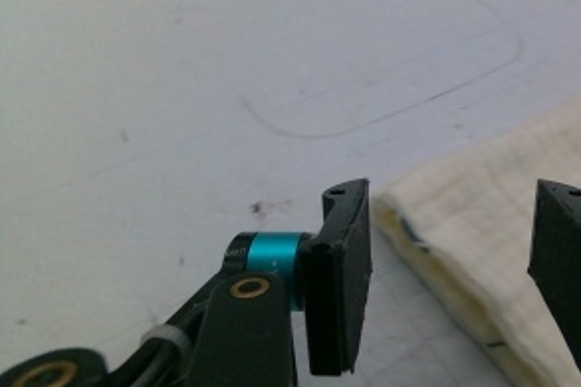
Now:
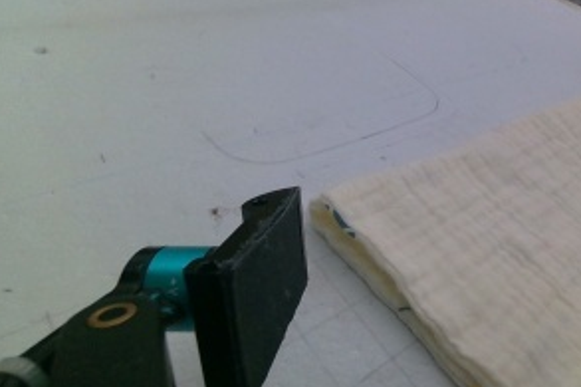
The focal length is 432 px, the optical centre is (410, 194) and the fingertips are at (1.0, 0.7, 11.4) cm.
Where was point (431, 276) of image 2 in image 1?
[525, 298]
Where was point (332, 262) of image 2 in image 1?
[401, 277]
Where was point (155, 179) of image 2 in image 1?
[186, 164]
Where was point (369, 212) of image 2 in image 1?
[444, 217]
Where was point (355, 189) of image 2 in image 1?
[428, 184]
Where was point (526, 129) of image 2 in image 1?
out of view
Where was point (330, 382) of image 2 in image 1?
out of view
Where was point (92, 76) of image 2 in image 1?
[109, 24]
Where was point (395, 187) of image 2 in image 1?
[476, 179]
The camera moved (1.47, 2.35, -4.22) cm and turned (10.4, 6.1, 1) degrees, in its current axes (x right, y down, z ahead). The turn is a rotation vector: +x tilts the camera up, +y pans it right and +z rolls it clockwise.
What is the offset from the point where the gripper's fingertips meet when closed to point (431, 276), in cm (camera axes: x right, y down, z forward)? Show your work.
In image 1: (525, 298)
Lens distortion: small
Corrected for the turn = (525, 298) rotated by (-10.4, -6.1, -1) degrees = (485, 380)
Parallax in y = 380 - 276 = 104 px
Pixels from centre = 380 - 194 = 186 px
Depth = (focal length · move down - pixels from centre · move ahead) / parallax = (432 · 2.35 - 186 · (-4.22)) / 104 = (1015.2 - (-784.92)) / 104 = 1800.12 / 104 = 17.3 cm
Right of the camera = (x - centre x) · depth / focal length = (431 - 410) · 17.3 / 432 = 0.8 cm
Down from the camera = (y - centre y) · depth / focal length = (276 - 194) · 17.3 / 432 = 3.3 cm
From the fingertips = (right, down, depth) - fingertips = (0.8, 3.3, 17.3) - (1.0, 0.7, 11.4) = (-0.2, 2.6, 5.9) cm
Between the fingers? no
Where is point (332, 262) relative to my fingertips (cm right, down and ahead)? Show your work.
In image 1: (401, 277)
Lens distortion: small
Corrected for the turn = (401, 277) rotated by (-10.4, -6.1, -1) degrees = (355, 364)
Parallax in y = 364 - 262 = 102 px
Pixels from centre = 364 - 194 = 170 px
Depth = (focal length · move down - pixels from centre · move ahead) / parallax = (432 · 2.35 - 170 · (-4.22)) / 102 = (1015.2 - (-717.4)) / 102 = 1732.6 / 102 = 17.0 cm
Right of the camera = (x - centre x) · depth / focal length = (332 - 410) · 17.0 / 432 = -3.1 cm
Down from the camera = (y - centre y) · depth / focal length = (262 - 194) · 17.0 / 432 = 2.7 cm
From the fingertips = (right, down, depth) - fingertips = (-3.1, 2.7, 17.0) - (1.0, 0.7, 11.4) = (-4.1, 2.0, 5.6) cm
Between the fingers? no
